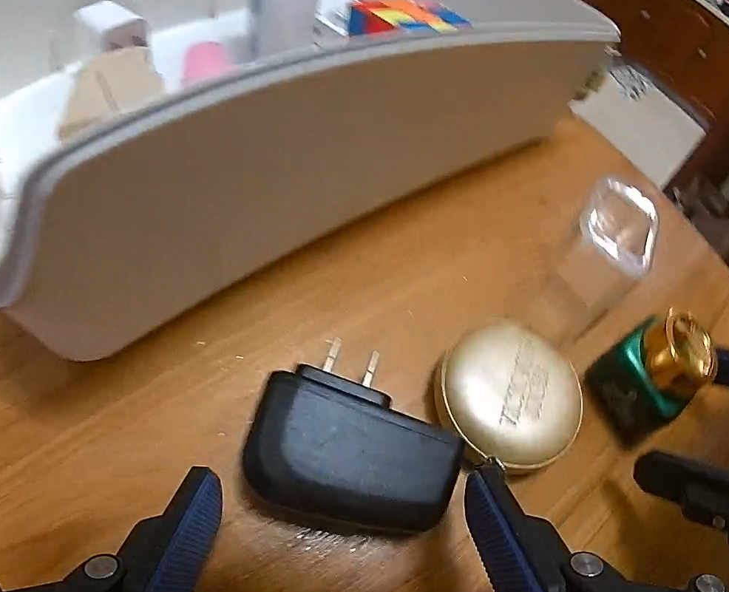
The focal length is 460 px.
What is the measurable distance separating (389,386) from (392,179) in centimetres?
7.8

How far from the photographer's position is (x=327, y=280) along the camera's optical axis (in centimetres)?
16.7

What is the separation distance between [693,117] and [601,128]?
4.018ft

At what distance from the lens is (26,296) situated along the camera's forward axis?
8.3cm

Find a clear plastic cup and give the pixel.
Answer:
(605,253)

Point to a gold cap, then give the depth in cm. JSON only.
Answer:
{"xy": [653, 375], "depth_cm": 13.6}

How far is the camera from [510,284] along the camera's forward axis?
18.3 centimetres

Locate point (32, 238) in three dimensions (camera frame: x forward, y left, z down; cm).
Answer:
(7.4, 6.6, -1.4)

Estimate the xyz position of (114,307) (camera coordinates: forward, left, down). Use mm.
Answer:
(113, 69, 1)

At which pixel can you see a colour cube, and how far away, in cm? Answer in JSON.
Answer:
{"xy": [405, 16], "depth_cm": 19.2}

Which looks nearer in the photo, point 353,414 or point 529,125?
point 353,414

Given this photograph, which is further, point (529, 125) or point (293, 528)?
point (529, 125)

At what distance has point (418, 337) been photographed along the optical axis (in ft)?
0.526

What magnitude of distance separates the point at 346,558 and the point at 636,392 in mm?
115

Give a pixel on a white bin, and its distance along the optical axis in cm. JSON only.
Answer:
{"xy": [220, 175], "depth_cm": 10.5}

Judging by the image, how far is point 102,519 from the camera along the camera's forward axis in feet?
0.349

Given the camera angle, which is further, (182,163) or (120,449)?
(120,449)

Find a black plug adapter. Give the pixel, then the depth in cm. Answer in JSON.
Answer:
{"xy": [350, 452], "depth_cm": 11.0}

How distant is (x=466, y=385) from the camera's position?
0.135 m

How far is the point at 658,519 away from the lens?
0.136 m

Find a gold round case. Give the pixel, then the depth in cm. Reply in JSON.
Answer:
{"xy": [512, 397], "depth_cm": 13.4}

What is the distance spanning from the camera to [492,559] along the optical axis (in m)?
0.088

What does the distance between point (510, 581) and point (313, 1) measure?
0.263m
